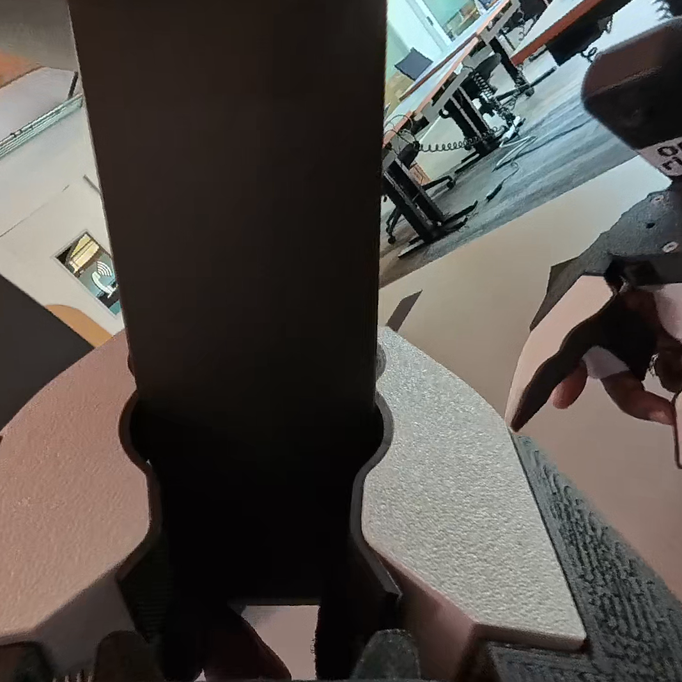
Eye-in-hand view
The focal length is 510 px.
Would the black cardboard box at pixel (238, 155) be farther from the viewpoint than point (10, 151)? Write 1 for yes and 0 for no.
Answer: 0
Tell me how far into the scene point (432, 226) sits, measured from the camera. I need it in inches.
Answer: about 142.2in
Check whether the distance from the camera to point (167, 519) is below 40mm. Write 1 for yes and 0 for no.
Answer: 0
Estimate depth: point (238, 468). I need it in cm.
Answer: about 9.6cm
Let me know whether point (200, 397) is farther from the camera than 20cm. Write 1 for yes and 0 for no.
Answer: 0
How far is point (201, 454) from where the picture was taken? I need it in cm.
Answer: about 9.4cm
